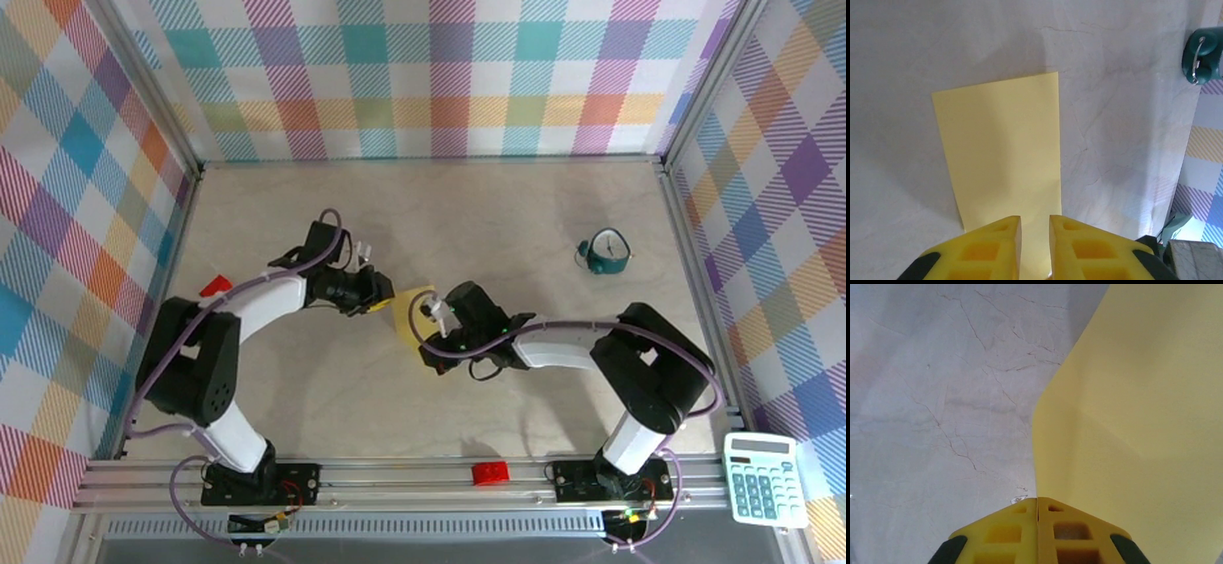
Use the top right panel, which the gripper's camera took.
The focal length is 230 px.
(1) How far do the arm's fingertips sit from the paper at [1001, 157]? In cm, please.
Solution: My estimate: 7.7 cm.
